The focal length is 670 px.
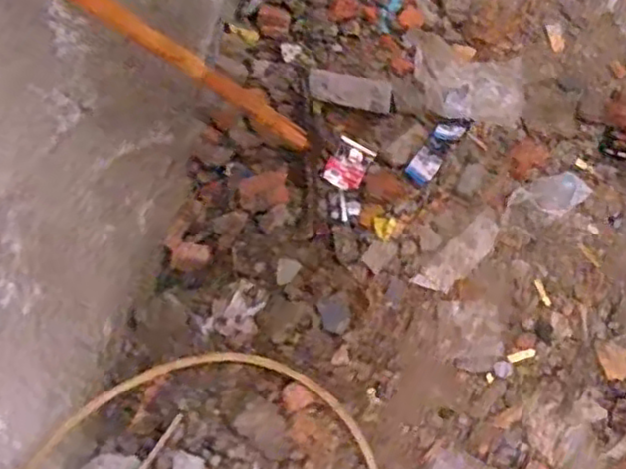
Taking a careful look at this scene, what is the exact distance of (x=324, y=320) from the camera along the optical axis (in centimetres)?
141.4

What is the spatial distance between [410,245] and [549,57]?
1.960 feet

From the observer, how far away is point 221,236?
61.85 inches

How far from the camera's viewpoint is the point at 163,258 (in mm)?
1524

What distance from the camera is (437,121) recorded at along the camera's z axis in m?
1.539

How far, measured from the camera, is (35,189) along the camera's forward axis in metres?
1.131

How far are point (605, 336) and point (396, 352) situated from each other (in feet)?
1.381

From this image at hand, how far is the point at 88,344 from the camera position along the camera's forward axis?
1.330m

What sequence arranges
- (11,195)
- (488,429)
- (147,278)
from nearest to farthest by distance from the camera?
(11,195), (488,429), (147,278)

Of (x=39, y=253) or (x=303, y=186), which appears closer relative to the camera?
(x=39, y=253)

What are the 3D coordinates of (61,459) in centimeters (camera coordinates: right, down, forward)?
(-43.2, 39.6, 134.6)

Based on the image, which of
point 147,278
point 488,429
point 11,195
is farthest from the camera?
point 147,278

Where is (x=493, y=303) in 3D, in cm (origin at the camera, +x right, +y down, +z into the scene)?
(37.7, 14.3, 136.6)

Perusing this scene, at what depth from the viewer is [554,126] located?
1.490 m

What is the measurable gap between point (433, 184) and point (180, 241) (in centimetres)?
56.9

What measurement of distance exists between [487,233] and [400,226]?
0.192m

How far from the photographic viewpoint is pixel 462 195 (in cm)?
148.8

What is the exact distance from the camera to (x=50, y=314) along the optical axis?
1224 millimetres

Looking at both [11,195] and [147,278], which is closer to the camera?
[11,195]

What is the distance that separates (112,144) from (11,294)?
1.107 ft

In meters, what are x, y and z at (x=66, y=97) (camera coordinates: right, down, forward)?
(-0.399, -0.233, 1.202)

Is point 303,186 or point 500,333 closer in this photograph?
point 500,333

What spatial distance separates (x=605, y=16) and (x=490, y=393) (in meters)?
0.992
